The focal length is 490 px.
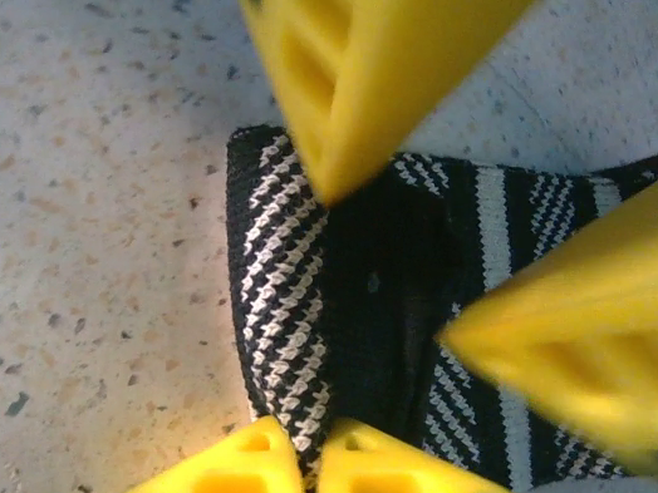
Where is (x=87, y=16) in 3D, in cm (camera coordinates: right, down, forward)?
(-4.7, -4.5, 9.4)

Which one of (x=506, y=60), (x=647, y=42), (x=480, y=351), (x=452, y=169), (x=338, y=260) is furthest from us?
(x=647, y=42)

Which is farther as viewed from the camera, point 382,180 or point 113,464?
point 382,180

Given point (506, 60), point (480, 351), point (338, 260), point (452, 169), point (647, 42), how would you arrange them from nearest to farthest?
point (480, 351) < point (338, 260) < point (452, 169) < point (506, 60) < point (647, 42)

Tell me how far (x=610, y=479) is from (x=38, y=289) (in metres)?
0.17

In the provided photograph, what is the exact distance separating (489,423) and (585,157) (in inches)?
3.90

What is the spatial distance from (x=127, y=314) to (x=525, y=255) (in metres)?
0.10

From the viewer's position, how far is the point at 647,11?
0.20m

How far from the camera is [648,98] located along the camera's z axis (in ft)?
0.63

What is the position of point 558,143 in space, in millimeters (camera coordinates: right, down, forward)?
(73, -33, 161)

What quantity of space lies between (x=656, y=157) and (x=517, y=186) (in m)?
0.06

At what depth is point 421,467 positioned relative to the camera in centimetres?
7.1

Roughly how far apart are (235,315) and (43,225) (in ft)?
0.12

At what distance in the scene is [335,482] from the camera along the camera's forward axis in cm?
6.6

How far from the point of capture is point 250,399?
3.66 inches

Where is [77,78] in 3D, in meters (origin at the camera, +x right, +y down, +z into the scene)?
(-0.048, -0.032, 0.092)

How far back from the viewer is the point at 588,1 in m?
0.18

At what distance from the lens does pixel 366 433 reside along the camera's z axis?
81 mm

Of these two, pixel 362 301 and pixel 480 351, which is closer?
pixel 480 351

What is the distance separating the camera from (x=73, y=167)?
89mm

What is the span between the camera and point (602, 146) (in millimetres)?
172

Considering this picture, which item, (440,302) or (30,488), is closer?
(30,488)
